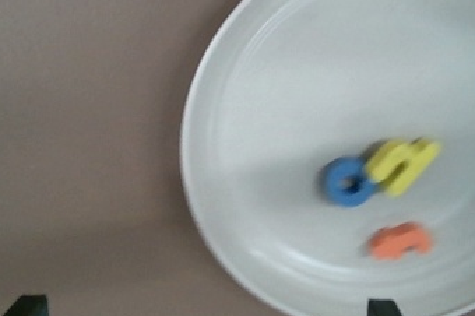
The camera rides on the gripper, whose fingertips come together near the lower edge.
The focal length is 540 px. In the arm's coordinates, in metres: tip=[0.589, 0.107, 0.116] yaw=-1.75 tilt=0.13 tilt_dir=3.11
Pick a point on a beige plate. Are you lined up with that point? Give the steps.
Beige plate: pixel (426, 28)
Spot straight below the gripper: (219, 185)
Offset right in the image ≈ 0.100 m
Offset up in the image ≈ 0.074 m
Image right, in the arm's axes = (cos(yaw), sin(yaw)) = (cos(-1.75), sin(-1.75)) = (-0.178, -0.984)
Image up, in the arm's axes = (-sin(yaw), cos(yaw)) = (0.984, -0.178)
Move = offset right × image right + offset up × image up = 0.100 × (-0.178, -0.984) + 0.074 × (0.984, -0.178) = (0.055, -0.112) m
Goal = tip + move = (0.589, 0.107) + (0.055, -0.112) = (0.644, -0.005) m
Length of the move = √(0.055² + (-0.112)²) = 0.125 m
Lined up (within 0.02 m)? 0.125 ≥ 0.02, so no
